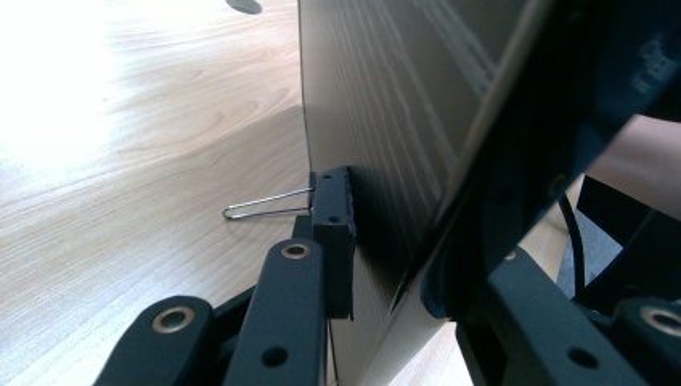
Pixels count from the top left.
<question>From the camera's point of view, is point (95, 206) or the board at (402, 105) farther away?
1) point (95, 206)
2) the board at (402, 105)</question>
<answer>1</answer>
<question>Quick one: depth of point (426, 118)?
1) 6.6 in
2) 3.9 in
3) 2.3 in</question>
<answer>3</answer>
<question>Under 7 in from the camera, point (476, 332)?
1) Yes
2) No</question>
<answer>1</answer>
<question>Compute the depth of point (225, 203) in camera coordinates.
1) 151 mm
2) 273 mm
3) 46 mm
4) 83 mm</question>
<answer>2</answer>
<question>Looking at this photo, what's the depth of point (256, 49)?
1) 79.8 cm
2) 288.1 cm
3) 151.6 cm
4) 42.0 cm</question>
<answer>4</answer>
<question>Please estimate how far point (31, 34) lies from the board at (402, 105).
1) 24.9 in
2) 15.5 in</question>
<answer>2</answer>
